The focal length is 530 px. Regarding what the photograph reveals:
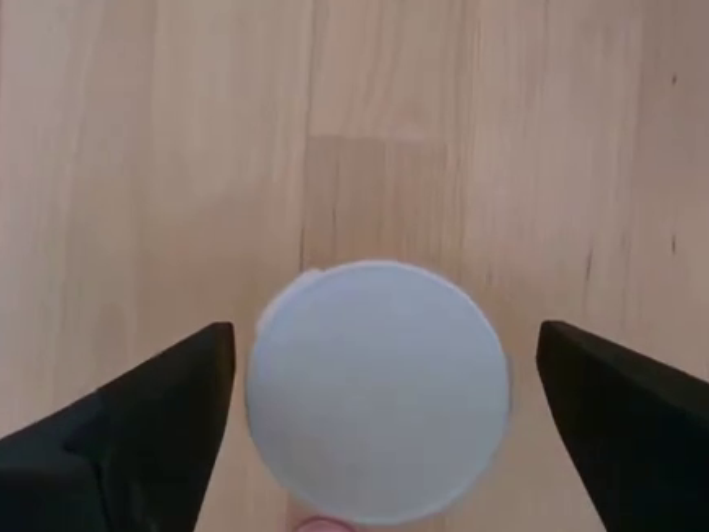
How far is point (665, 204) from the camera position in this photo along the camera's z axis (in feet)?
0.488

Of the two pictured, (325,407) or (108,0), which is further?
(108,0)

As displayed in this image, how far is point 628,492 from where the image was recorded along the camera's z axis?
81 millimetres

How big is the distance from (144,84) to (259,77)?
0.112 feet

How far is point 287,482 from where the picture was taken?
0.288 feet

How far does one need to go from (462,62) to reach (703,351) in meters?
0.106

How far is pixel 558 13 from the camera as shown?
0.148 metres

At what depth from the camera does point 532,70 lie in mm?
148

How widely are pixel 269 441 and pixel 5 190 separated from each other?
0.122 meters

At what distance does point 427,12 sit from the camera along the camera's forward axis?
0.149 metres

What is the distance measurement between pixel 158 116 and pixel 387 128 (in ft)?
0.218

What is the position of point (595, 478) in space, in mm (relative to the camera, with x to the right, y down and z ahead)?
(41, 36, 90)

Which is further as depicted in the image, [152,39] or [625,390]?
[152,39]

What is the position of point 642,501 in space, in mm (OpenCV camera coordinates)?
(42, 35, 78)

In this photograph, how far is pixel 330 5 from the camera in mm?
149

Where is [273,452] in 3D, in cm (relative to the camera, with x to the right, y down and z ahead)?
(-1.4, 3.1, 8.8)

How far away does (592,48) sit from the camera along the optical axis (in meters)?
0.148

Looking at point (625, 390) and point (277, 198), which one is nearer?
point (625, 390)

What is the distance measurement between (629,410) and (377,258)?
83 millimetres

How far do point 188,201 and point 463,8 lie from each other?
96 mm

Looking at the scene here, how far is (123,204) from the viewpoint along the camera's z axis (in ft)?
0.500
